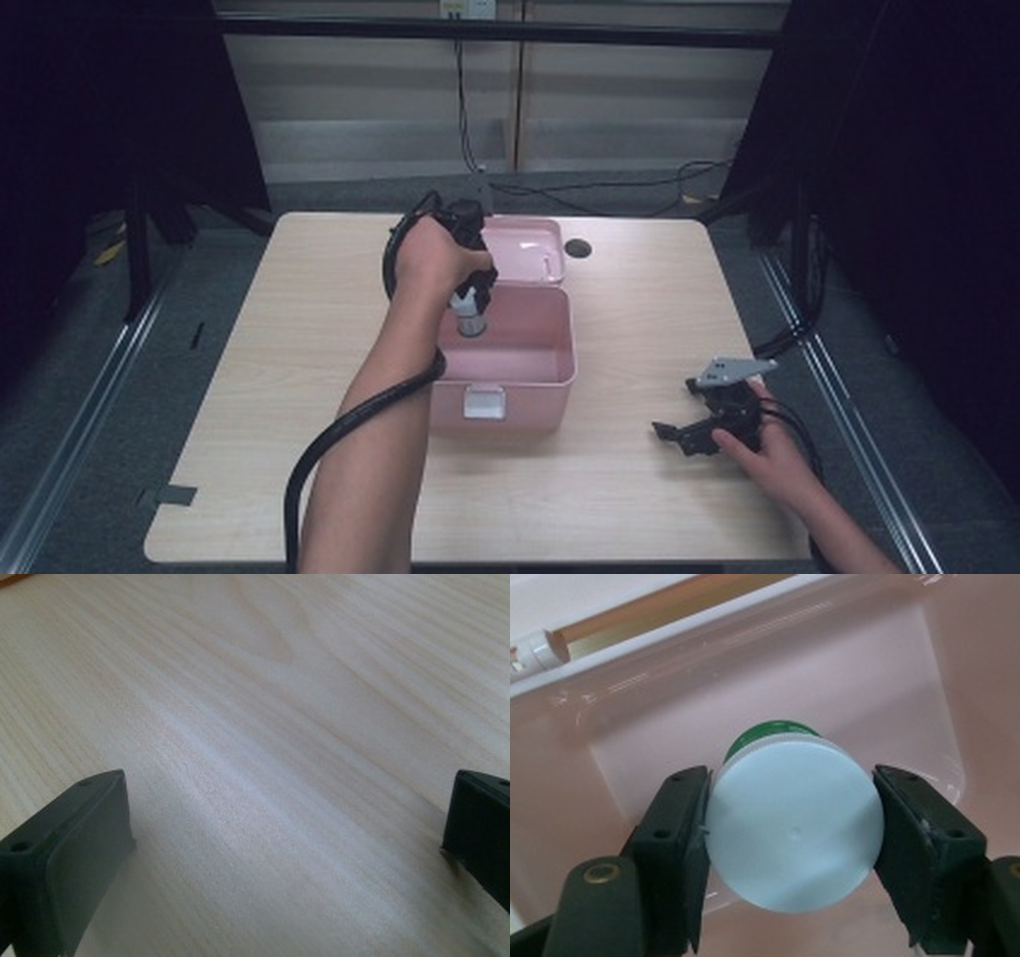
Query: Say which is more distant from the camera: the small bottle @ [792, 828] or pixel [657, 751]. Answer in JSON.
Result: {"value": "pixel [657, 751]"}
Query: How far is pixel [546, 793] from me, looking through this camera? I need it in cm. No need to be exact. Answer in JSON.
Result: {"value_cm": 16}
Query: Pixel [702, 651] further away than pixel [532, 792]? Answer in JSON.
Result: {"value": true}
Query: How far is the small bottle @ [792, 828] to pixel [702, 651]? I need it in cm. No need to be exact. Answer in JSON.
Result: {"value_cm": 16}
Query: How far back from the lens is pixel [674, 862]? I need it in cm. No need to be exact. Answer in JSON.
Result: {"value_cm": 7}
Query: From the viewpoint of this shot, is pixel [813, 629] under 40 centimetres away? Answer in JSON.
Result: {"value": true}
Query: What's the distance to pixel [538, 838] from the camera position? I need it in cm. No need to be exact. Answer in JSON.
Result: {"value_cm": 14}
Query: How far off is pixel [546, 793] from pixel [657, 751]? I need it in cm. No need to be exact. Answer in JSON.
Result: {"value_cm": 8}
